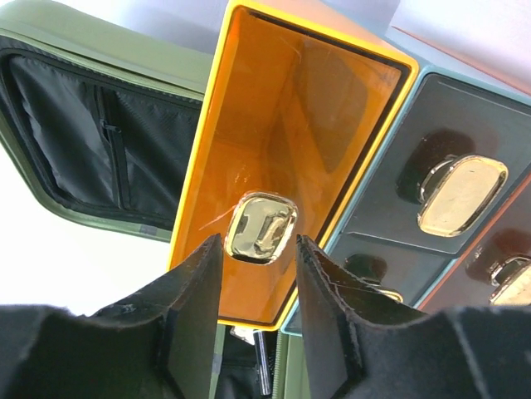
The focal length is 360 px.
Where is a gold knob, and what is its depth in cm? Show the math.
Location: (462, 183)
Edge pixels: (423, 231), (485, 157)
Apparent span = sqrt((485 - 423)^2 + (231 - 157)^2) = 97 px
True span: about 3.8 cm
Distance = focal length * true span / apparent span = 360 * 3.8 / 97 = 14.1 cm
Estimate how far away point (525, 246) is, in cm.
19.2
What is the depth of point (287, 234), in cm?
15.7
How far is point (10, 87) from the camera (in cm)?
43.3
